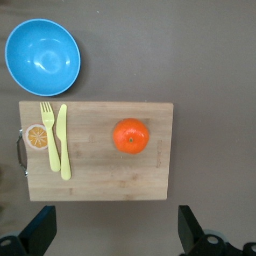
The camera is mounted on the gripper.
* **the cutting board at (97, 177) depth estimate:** 49 cm
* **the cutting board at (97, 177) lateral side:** left
